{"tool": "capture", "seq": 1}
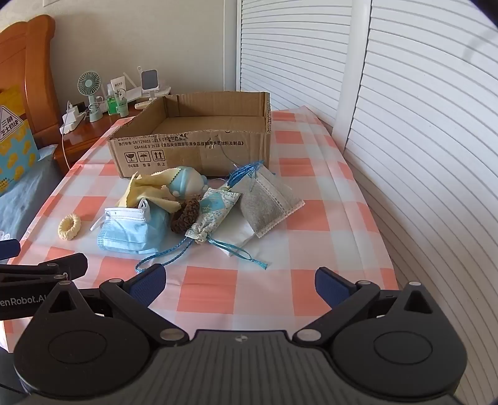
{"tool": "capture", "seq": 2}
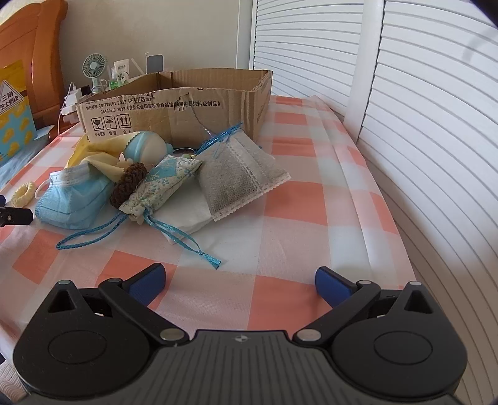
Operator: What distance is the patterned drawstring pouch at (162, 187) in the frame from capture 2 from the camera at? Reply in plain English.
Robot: Depth: 17.6 centimeters.
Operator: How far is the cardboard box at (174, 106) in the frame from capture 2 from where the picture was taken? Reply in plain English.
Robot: I'd estimate 23.4 centimeters.
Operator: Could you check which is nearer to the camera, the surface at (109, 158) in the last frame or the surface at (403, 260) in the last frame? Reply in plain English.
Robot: The surface at (403, 260) in the last frame, it seems.
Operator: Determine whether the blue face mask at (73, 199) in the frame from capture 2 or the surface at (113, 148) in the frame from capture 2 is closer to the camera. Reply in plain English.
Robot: That would be the blue face mask at (73, 199) in the frame from capture 2.
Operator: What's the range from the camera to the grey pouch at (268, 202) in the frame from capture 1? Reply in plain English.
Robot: I'd say 26.6 centimeters.
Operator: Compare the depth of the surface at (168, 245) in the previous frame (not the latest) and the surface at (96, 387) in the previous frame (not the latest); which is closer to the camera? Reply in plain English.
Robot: the surface at (96, 387) in the previous frame (not the latest)
